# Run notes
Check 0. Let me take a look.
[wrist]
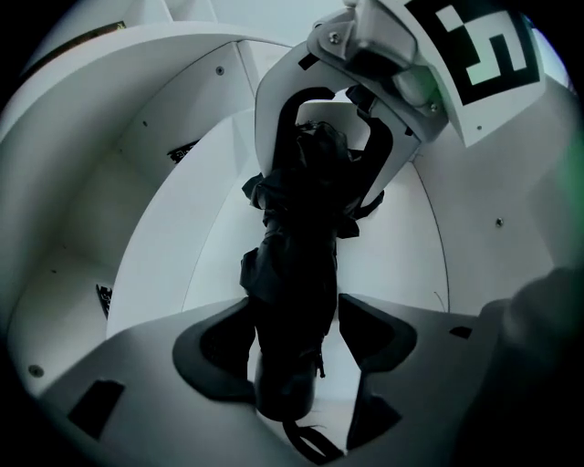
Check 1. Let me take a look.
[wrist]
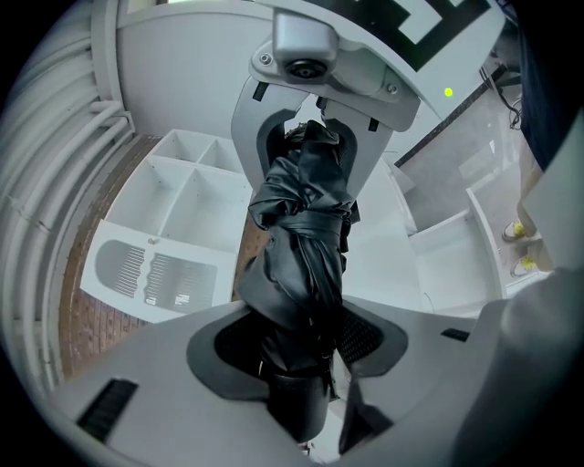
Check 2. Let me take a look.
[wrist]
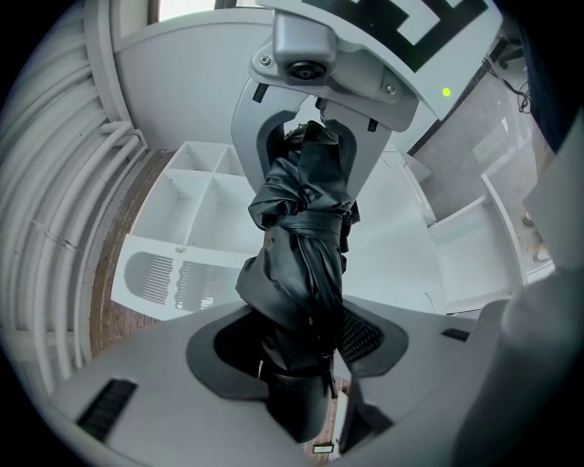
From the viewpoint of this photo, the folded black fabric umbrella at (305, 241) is 9.8 cm away.
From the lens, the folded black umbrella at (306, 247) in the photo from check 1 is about 9.5 cm away.
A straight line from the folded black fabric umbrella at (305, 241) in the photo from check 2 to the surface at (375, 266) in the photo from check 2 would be 62.9 cm long.
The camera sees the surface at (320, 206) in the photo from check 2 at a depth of 10.2 cm.
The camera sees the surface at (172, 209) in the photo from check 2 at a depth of 70.1 cm.
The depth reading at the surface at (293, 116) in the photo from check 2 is 6.9 cm.
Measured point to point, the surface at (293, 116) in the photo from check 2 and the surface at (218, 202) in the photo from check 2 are 86.6 cm apart.
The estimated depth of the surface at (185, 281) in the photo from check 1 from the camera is 38.3 cm.
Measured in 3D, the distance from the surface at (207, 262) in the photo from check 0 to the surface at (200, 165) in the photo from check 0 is 11.7 cm.
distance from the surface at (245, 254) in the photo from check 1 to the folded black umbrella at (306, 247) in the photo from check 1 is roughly 78.5 cm
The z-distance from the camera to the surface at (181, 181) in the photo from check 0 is 12.0 cm.
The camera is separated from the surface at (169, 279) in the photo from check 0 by 10.8 cm.
